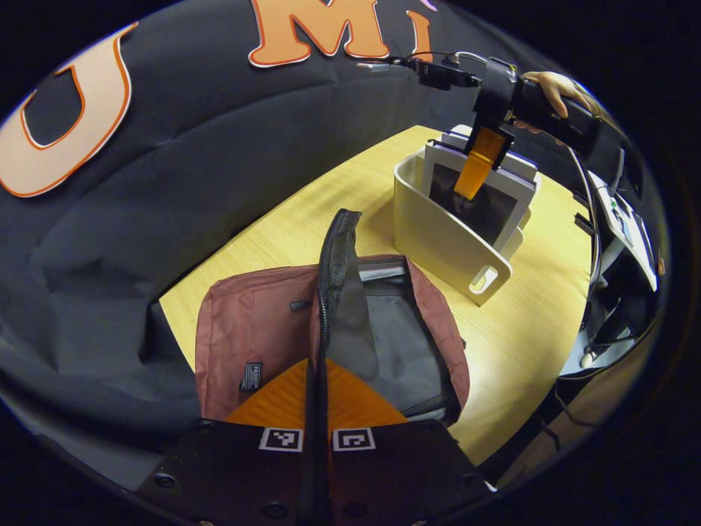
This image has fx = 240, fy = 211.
distance from the maroon schoolbag at (265, 331) to pixel (123, 220): 30.0 centimetres.
the white bookshelf at (440, 235) depth: 35.1 centimetres.
camera depth of the maroon schoolbag at (265, 331): 27.1 centimetres.
depth to pixel (242, 360): 24.4 centimetres.
depth reading for pixel (288, 211): 56.1 centimetres.
farthest of pixel (454, 133) and pixel (123, 220): Pixel (454, 133).
